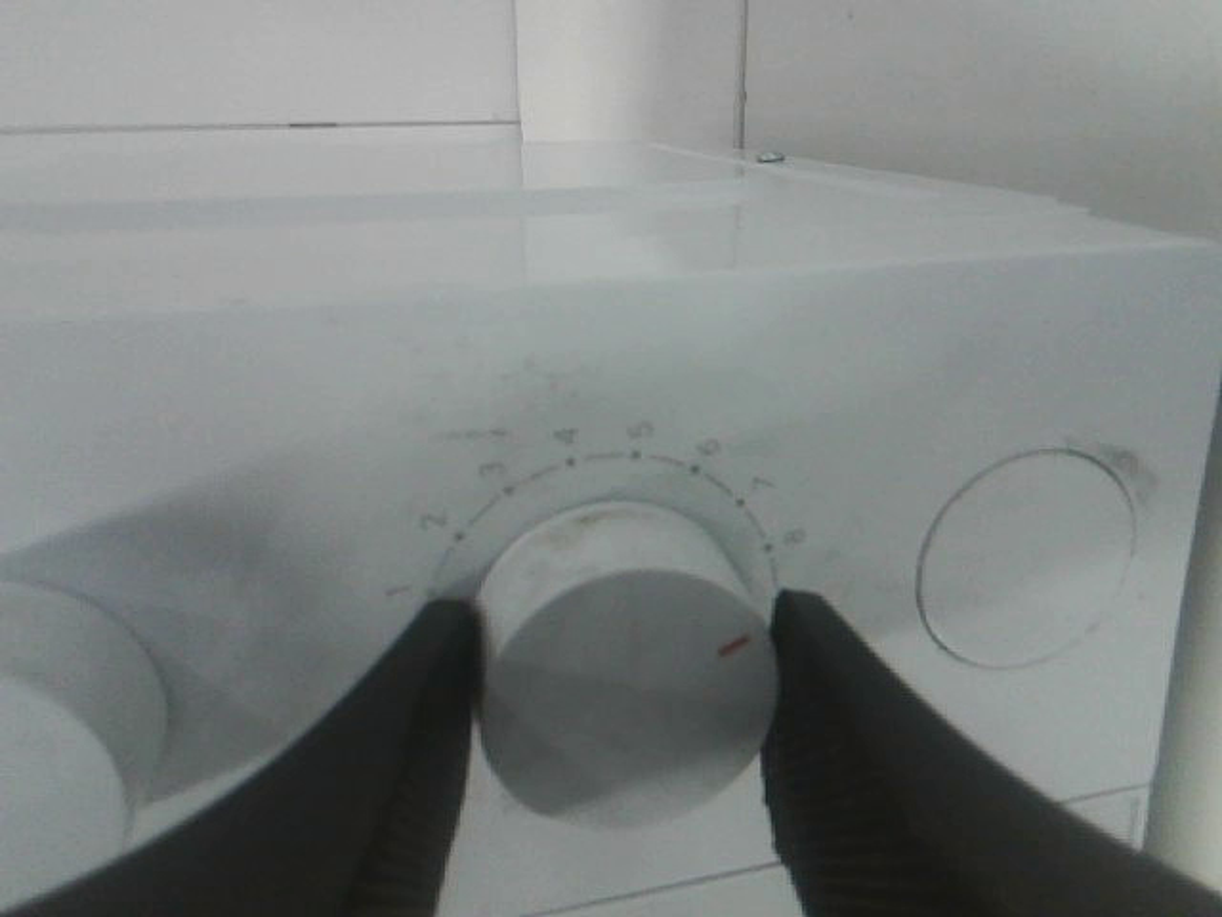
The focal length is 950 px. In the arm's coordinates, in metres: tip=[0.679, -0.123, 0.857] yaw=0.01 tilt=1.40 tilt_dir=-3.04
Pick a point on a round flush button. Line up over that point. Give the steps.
Round flush button: pixel (1022, 554)
Going straight down, the gripper lands at: (612, 669)
Offset right in the picture ≈ -0.010 m, ignoring height (the point only appears right of the landing spot because of the viewpoint)
Offset up in the picture ≈ 0.004 m
Picture right, in the arm's axes = (cos(yaw), sin(yaw)) = (cos(0.01), sin(0.01)) = (1.000, 0.010)
Picture up, in the arm's axes = (-sin(yaw), cos(yaw)) = (-0.010, 1.000)
Move = offset right · picture right + offset up · picture up = -0.010 · (1.000, 0.010) + 0.004 · (-0.010, 1.000) = (-0.010, 0.004) m
Target = tip + move = (0.679, -0.123) + (-0.010, 0.004) = (0.669, -0.119) m
Distance to move = √((-0.010)² + 0.004²) = 0.011 m
Lined up before moving (within 0.02 m)? 0.011 < 0.02, so yes
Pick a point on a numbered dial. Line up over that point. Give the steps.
Numbered dial: pixel (613, 736)
Going straight down, the gripper lands at: (612, 669)
Offset right in the picture ≈ 0.011 m
Offset up in the picture ≈ 0.000 m
Picture right, in the arm's axes = (cos(yaw), sin(yaw)) = (cos(0.01), sin(0.01)) = (1.000, 0.010)
Picture up, in the arm's axes = (-sin(yaw), cos(yaw)) = (-0.010, 1.000)
Move = offset right · picture right + offset up · picture up = 0.011 · (1.000, 0.010) + 0.000 · (-0.010, 1.000) = (0.011, 0.000) m
Target = tip + move = (0.679, -0.123) + (0.011, 0.000) = (0.690, -0.123) m
Distance to move = √(0.011² + 0.000²) = 0.011 m
Lined up before moving (within 0.02 m)? 0.011 < 0.02, so yes
